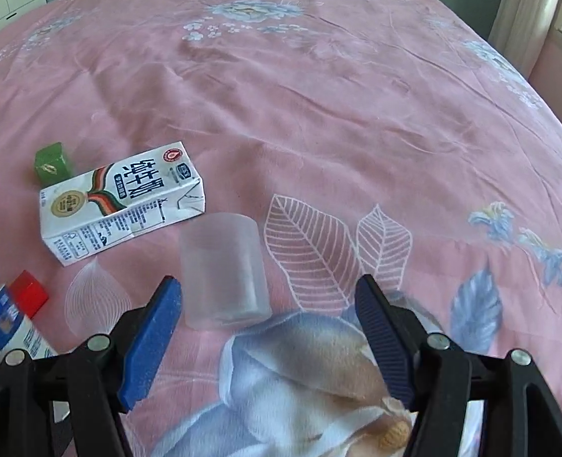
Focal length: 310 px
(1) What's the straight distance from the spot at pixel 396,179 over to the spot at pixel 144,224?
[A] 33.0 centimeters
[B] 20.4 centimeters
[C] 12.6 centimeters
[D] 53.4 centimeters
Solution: B
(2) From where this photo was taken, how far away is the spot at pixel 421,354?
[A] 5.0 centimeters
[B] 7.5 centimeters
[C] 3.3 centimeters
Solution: B
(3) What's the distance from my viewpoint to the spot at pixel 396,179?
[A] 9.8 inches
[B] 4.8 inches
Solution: A
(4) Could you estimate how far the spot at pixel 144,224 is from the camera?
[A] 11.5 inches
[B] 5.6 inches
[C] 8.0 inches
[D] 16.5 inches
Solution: C
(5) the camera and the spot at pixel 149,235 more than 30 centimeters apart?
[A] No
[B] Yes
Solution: A
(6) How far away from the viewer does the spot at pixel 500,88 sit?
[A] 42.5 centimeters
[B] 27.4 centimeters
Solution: A
